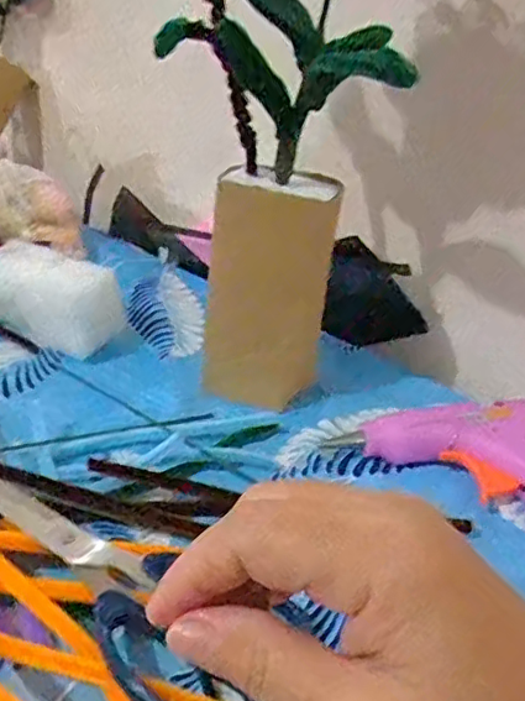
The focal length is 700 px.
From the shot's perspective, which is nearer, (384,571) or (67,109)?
(384,571)

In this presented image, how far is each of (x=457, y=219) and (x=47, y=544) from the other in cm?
32.1

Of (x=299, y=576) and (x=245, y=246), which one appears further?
(x=245, y=246)

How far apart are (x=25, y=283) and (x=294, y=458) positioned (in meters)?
0.216

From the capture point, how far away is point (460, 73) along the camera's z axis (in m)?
0.426

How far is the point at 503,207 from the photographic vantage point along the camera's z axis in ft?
1.424

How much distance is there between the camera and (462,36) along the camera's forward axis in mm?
417

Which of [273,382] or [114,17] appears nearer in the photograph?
[273,382]

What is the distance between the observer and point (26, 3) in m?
0.704

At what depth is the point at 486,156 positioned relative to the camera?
0.432 m

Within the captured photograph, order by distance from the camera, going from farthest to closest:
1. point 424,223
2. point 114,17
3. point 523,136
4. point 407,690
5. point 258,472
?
point 114,17
point 424,223
point 523,136
point 258,472
point 407,690

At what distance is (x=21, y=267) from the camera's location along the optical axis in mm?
461

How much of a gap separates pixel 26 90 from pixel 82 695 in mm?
679

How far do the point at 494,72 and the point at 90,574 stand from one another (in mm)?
352

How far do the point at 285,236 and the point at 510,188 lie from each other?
14.4 centimetres

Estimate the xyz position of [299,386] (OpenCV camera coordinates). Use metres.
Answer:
(0.022, 0.022, 0.427)

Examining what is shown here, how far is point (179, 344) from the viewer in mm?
478

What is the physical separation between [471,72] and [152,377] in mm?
268

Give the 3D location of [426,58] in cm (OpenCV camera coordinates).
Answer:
(10.2, -18.2, 43.7)

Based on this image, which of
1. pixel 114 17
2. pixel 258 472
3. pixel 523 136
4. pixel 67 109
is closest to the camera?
pixel 258 472

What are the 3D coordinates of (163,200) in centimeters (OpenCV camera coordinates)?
(-8.9, -13.4, 62.4)

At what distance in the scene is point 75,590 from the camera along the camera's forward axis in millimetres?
277

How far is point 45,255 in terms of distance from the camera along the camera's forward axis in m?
0.471
